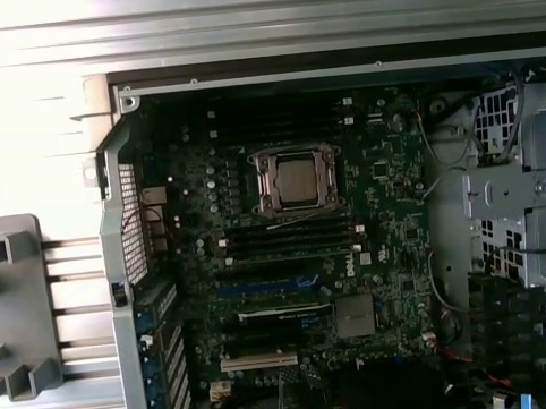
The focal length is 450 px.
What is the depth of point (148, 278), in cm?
44.9
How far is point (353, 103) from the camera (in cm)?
48.3
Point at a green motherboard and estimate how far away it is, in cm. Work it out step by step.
Pixel: (289, 222)
Edge pixels: (152, 244), (427, 229)
Size in the image = √((427 − 152)² + (244 − 229)²) = 275 px
Real size ≈ 30.2 cm
Depth = focal length × real size ÷ size in the image = 450 × 30.2 ÷ 275 = 49.4 cm
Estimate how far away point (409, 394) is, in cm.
44.6
